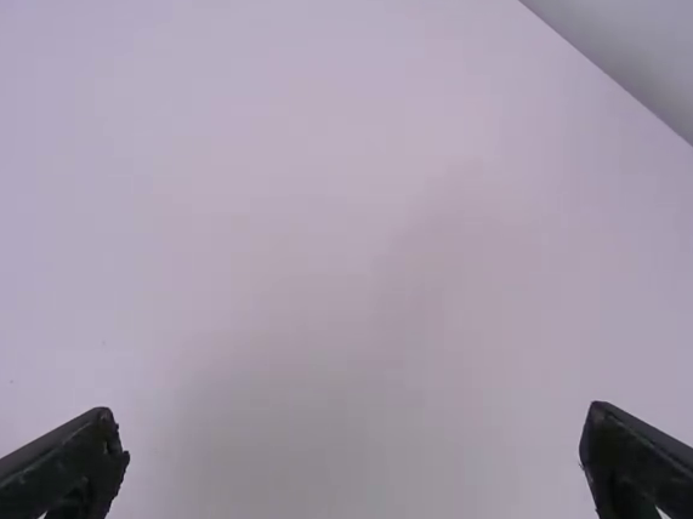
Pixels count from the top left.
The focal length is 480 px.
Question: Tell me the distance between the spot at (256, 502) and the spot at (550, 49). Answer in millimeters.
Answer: 300mm

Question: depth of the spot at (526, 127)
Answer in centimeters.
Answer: Estimated at 27.3cm.

